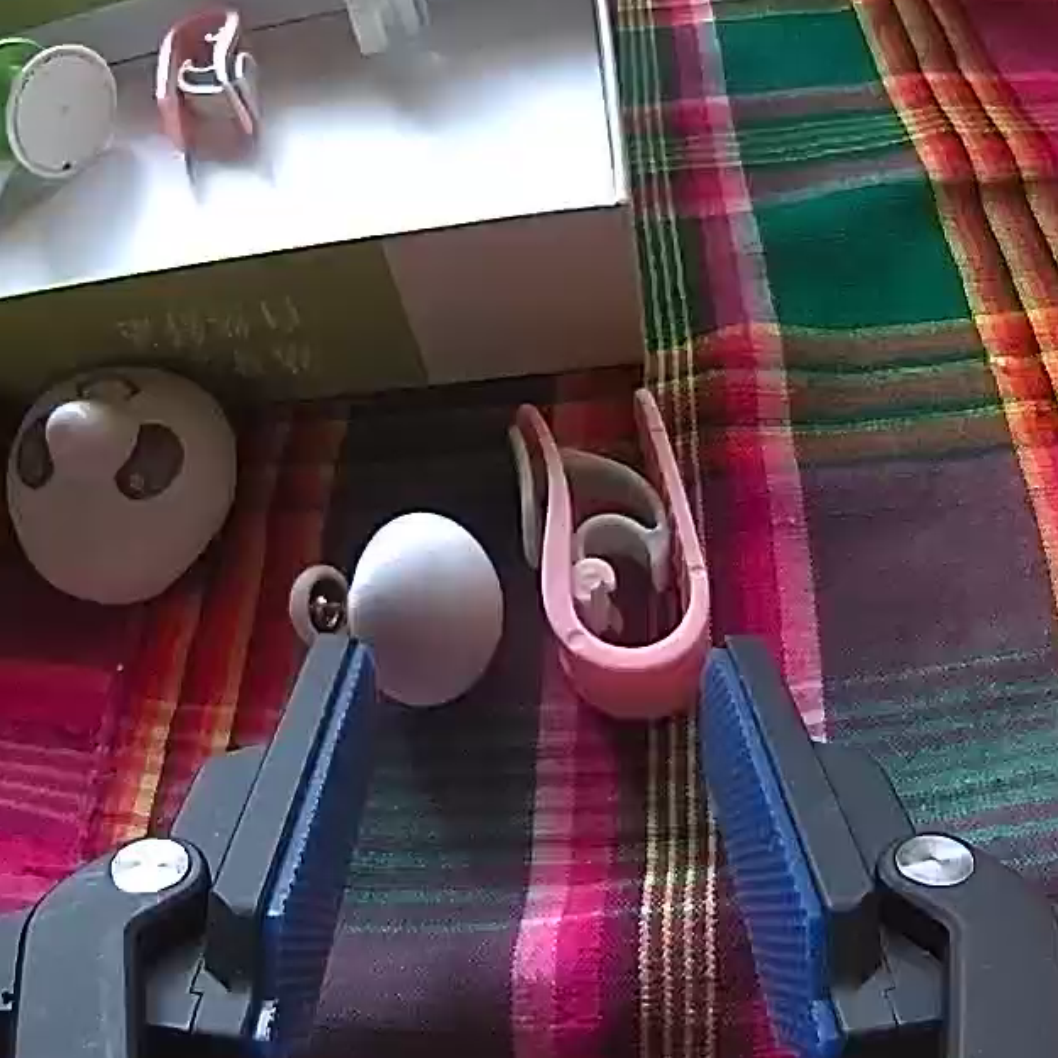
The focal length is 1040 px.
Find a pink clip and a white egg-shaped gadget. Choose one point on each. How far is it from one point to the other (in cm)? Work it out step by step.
Pink clip: pixel (623, 573), depth ≈ 14.2 cm
White egg-shaped gadget: pixel (429, 606), depth ≈ 13.2 cm
Difference in the image plane ≈ 2.6 cm
Depth difference = 14.2 − 13.2 = 1.0 cm
Straight-line distance = √(difference in the image plane² + depth difference²) = √(2.6² + 1.0²) = 2.8 cm
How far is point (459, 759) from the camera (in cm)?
13.8
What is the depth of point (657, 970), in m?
0.111
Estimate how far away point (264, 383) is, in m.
0.178
